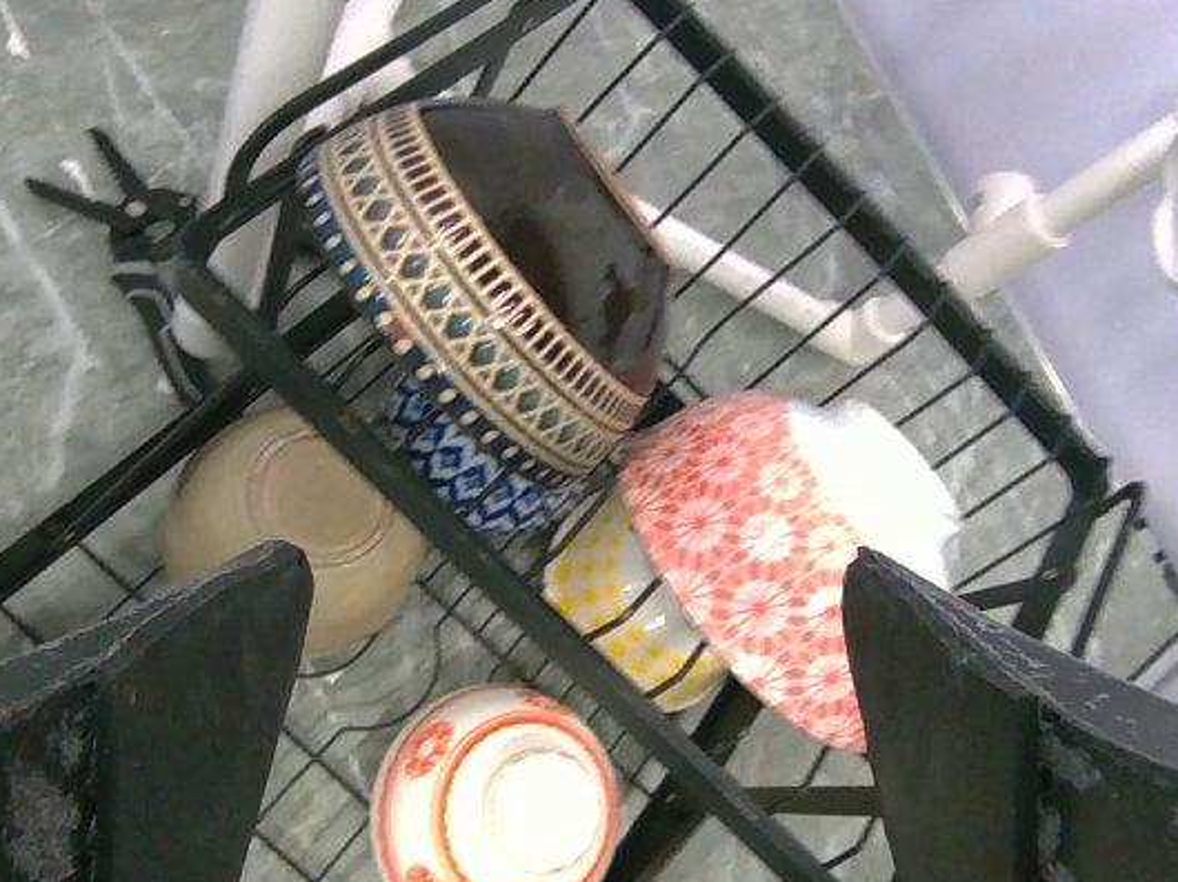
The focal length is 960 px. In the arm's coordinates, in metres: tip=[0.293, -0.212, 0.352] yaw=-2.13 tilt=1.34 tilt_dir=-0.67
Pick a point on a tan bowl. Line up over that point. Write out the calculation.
Tan bowl: at (270, 487)
Going straight down, the gripper lands at: (266, 771)
Gap right in the picture ≈ -0.026 m
Gap up in the picture ≈ 0.098 m
Picture right, in the arm's axes = (cos(yaw), sin(yaw)) = (cos(-2.13), sin(-2.13)) = (-0.531, -0.848)
Picture up, in the arm's axes = (-sin(yaw), cos(yaw)) = (0.848, -0.531)
Move = gap right × picture right + gap up × picture up = -0.026 × (-0.531, -0.848) + 0.098 × (0.848, -0.531) = (0.097, -0.030) m
Target = tip + move = (0.293, -0.212) + (0.097, -0.030) = (0.390, -0.242) m
Length of the move = √(0.097² + (-0.030)²) = 0.102 m
Lined up before the move (within 0.02 m)? 0.102 ≥ 0.02, so no
